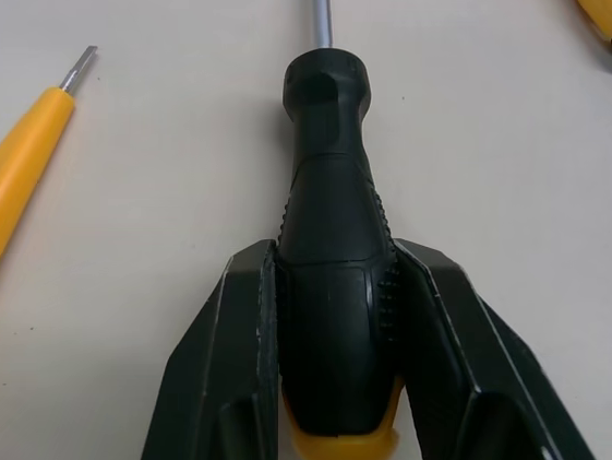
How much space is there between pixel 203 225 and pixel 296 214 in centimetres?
3.3

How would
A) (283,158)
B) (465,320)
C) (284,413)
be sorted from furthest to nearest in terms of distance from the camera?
(283,158)
(284,413)
(465,320)

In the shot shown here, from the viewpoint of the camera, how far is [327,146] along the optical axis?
9.7 centimetres

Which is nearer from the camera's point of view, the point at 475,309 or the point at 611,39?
the point at 475,309

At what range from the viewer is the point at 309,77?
10.6 centimetres

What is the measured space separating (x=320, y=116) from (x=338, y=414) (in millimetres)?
66

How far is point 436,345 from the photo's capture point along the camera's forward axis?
0.063 m

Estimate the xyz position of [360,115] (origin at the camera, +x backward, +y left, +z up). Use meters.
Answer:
(-0.107, -0.014, 0.029)

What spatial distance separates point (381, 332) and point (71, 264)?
0.080 m

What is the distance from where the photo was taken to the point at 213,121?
4.93 inches

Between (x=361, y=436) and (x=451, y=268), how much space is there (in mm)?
34

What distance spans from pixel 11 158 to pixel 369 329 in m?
0.098

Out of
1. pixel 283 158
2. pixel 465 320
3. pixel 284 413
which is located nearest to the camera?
pixel 465 320

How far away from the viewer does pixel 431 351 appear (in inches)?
2.57

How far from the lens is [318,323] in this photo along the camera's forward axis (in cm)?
7.6

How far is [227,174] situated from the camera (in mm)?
118

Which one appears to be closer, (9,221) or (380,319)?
(380,319)

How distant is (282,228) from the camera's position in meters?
0.092

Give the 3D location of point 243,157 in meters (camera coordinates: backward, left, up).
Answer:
(-0.120, 0.017, 0.020)

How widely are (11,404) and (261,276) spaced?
6.8cm

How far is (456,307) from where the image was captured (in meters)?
0.065

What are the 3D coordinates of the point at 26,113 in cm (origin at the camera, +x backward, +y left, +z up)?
(-12.0, 7.7, 3.2)

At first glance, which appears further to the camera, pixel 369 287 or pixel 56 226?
pixel 56 226
